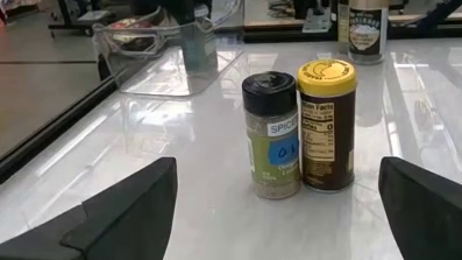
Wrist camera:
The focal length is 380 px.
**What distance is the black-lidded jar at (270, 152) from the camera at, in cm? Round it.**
31cm

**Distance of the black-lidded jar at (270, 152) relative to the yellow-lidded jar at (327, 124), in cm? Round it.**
5cm

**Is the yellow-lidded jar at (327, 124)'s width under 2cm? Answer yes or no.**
No

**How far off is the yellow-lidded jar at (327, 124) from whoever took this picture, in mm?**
307mm

